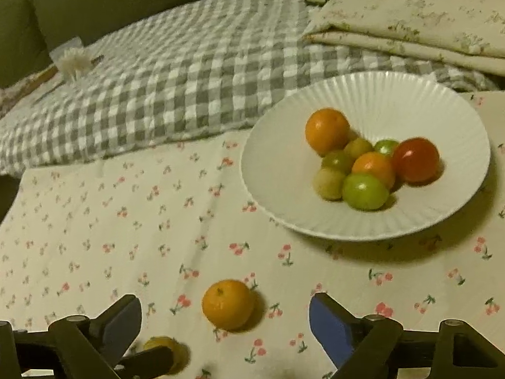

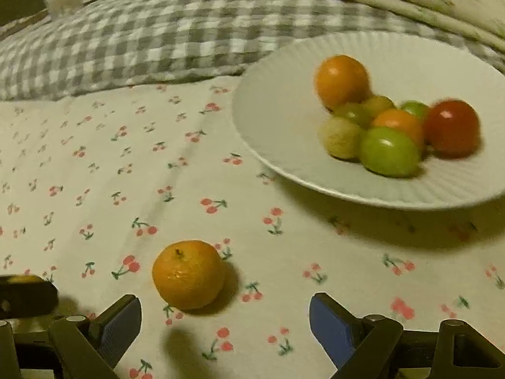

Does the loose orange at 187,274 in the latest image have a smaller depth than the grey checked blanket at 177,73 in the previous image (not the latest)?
yes
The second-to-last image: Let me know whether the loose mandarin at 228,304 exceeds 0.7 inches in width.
yes
